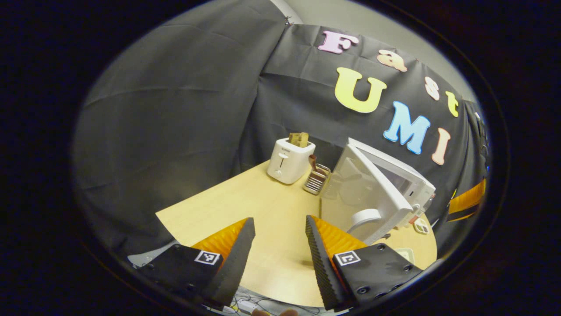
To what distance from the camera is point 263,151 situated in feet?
3.255

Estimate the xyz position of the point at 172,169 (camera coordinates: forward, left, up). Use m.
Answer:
(0.524, 0.516, -0.047)

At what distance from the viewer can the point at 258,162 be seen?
1.026m

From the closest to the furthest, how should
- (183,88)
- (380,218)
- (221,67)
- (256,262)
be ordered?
1. (380,218)
2. (256,262)
3. (183,88)
4. (221,67)

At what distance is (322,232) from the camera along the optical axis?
10.4cm

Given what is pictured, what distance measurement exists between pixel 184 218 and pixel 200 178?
518 mm

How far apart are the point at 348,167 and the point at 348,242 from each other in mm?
315

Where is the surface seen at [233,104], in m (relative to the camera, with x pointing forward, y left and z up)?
(0.721, 0.274, 0.371)

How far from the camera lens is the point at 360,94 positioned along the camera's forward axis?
0.713 metres

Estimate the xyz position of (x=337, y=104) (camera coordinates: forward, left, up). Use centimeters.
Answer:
(77.5, -36.5, 40.8)

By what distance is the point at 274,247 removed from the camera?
0.273 m

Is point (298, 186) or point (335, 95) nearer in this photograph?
point (298, 186)

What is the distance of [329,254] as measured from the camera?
70 millimetres

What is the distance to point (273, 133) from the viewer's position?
0.933m

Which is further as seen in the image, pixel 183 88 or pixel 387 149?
pixel 387 149

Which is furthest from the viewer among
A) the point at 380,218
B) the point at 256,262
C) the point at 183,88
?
the point at 183,88

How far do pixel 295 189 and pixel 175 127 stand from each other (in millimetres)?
596

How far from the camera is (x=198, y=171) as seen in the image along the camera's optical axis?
2.268 feet

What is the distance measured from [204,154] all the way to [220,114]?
264 mm

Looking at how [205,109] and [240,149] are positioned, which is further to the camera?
[240,149]

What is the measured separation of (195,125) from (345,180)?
26.39 inches

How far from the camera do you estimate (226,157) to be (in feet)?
2.846

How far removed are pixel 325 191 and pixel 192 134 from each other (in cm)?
66.1
